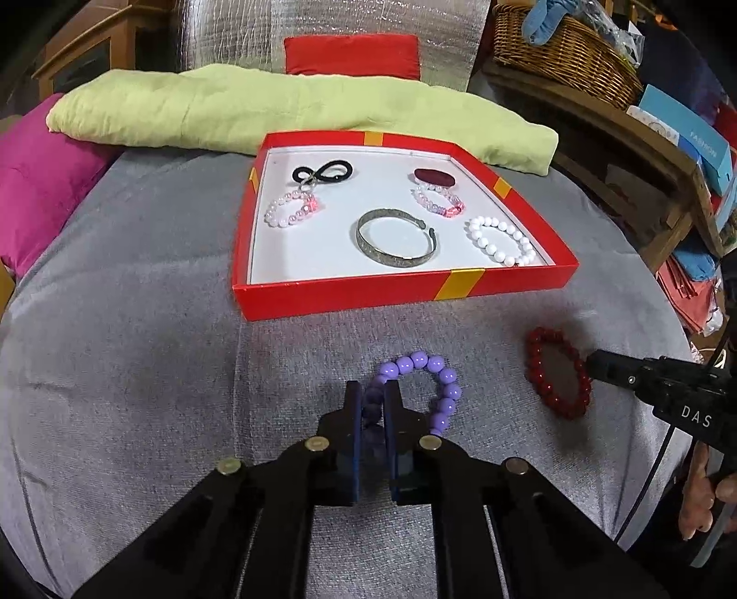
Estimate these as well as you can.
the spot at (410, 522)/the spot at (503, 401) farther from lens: spot at (503, 401)
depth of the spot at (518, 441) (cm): 12.9
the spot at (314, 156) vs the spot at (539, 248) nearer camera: spot at (539, 248)
